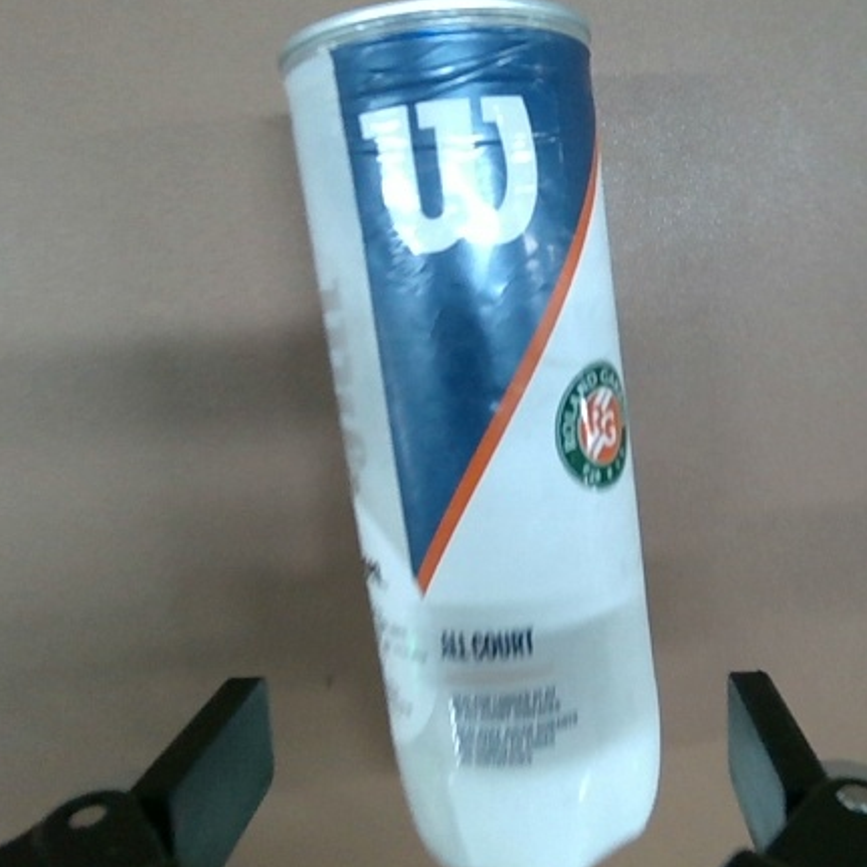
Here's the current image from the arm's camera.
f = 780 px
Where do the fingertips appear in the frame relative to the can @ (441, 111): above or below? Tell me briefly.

In the frame, the fingertips are below the can @ (441, 111).

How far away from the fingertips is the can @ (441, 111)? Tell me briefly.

Close to 12.1 cm.

